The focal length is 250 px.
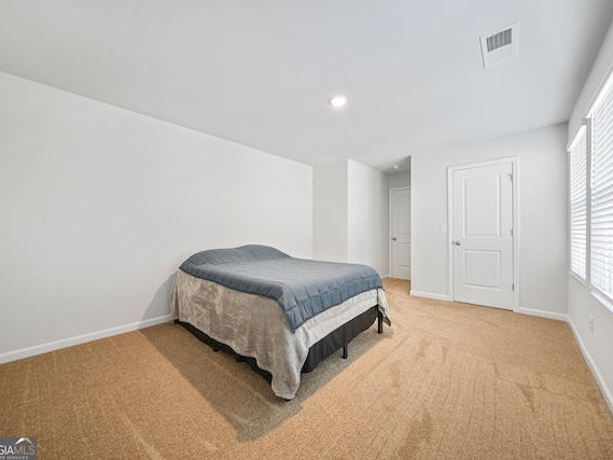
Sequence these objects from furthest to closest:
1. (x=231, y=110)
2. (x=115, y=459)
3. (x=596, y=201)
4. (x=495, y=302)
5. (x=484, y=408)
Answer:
1. (x=495, y=302)
2. (x=231, y=110)
3. (x=596, y=201)
4. (x=484, y=408)
5. (x=115, y=459)

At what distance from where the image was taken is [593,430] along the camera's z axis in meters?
1.36

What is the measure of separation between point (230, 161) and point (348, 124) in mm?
1799

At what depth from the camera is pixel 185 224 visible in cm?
328

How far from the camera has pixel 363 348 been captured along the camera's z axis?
2.35 m

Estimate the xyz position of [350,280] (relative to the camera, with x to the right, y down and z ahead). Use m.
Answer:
(0.41, 0.47, 2.30)

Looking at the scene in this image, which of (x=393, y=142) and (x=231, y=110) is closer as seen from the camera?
(x=231, y=110)

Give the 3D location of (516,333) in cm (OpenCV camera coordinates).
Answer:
(227, 111, 264)

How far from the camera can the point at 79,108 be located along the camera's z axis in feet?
8.26

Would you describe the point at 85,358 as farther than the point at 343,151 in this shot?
No

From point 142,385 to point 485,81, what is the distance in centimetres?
371

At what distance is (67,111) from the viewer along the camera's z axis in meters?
2.46

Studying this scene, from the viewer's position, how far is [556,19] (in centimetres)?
155

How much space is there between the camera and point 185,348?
242 centimetres

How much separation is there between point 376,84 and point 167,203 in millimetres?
2674

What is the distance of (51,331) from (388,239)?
18.1 feet

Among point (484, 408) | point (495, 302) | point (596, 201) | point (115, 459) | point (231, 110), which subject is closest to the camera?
point (115, 459)

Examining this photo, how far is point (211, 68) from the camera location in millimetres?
2073

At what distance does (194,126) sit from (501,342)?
4.22 m

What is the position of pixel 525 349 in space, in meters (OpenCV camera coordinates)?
(2.04, 1.11, 2.28)

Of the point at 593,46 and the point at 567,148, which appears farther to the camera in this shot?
the point at 567,148

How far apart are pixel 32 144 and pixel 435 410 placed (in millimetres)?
3818

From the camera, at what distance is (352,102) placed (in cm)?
258
